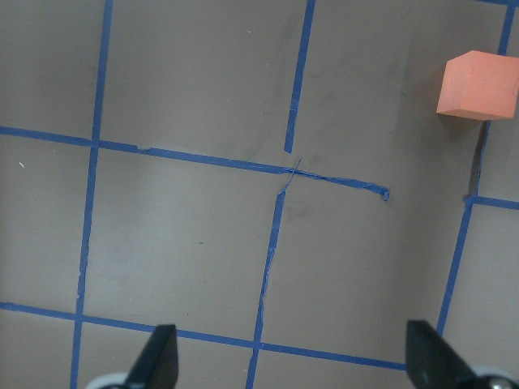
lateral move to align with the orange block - Right 22.0 cm
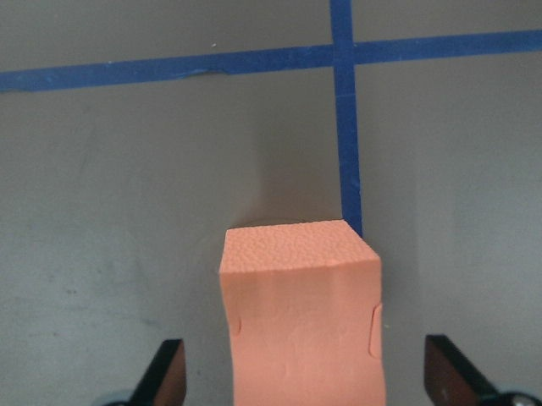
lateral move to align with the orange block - Left 0.2 cm
